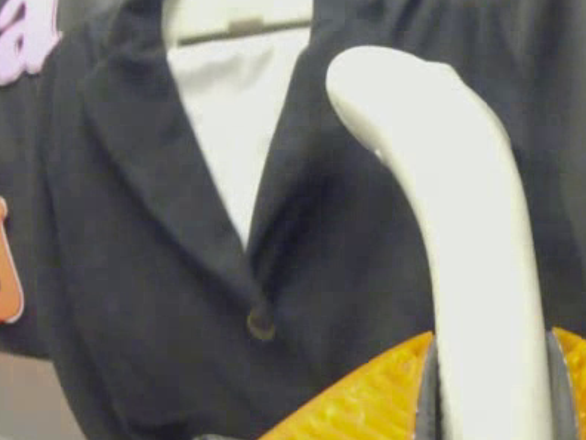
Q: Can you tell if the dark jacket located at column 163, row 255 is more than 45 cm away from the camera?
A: No
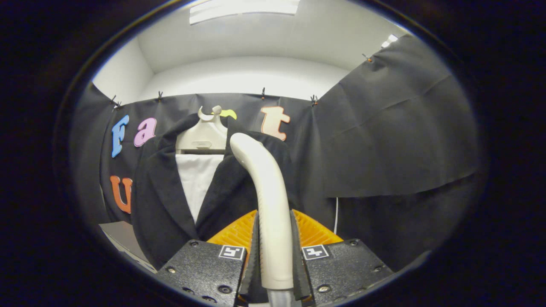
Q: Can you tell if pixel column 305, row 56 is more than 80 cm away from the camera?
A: Yes
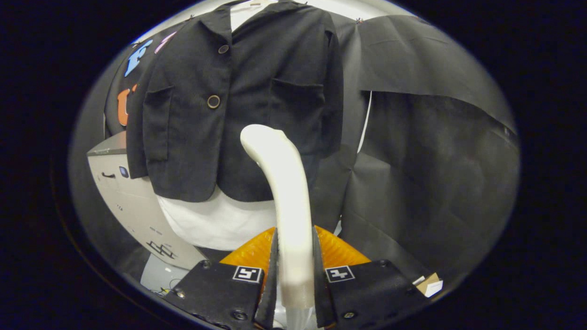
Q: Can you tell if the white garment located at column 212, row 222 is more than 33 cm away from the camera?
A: No
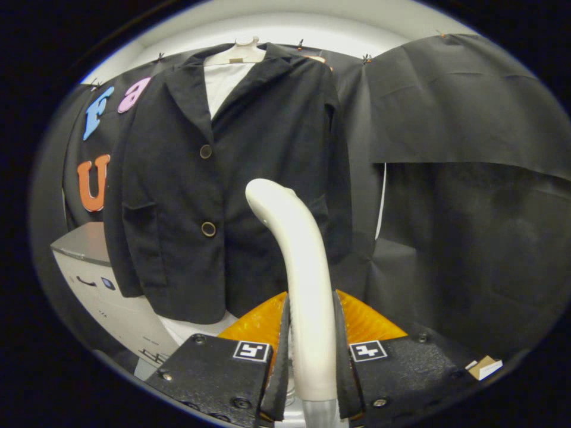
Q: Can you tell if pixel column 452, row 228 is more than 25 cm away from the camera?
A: Yes
